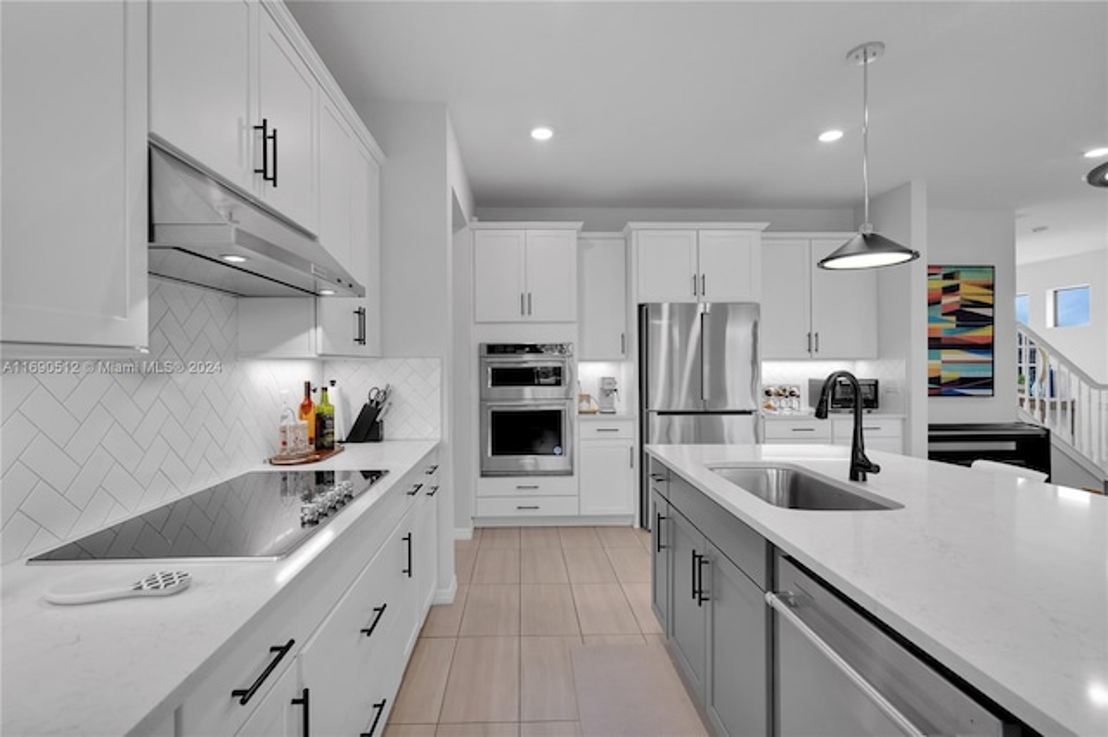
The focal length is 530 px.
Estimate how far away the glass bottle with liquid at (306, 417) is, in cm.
250.6
